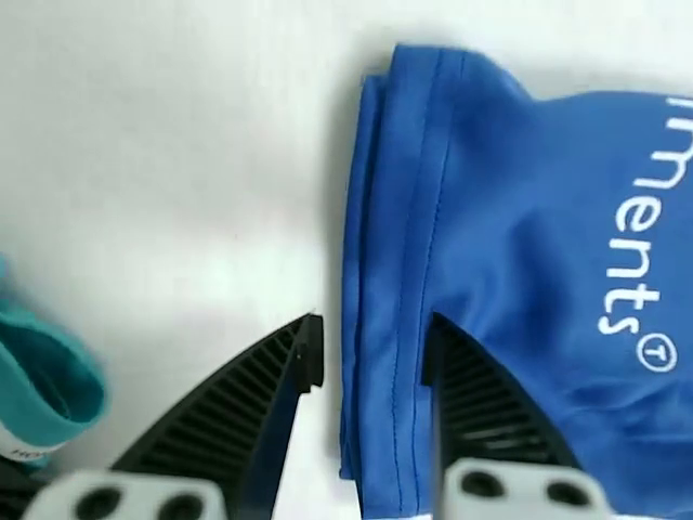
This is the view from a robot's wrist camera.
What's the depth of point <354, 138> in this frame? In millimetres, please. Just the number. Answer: 129
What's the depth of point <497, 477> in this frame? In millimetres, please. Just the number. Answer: 76
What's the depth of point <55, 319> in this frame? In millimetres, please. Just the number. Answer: 148
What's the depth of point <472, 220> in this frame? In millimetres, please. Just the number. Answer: 135
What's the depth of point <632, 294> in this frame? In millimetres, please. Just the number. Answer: 145
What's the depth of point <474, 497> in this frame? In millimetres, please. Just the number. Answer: 72
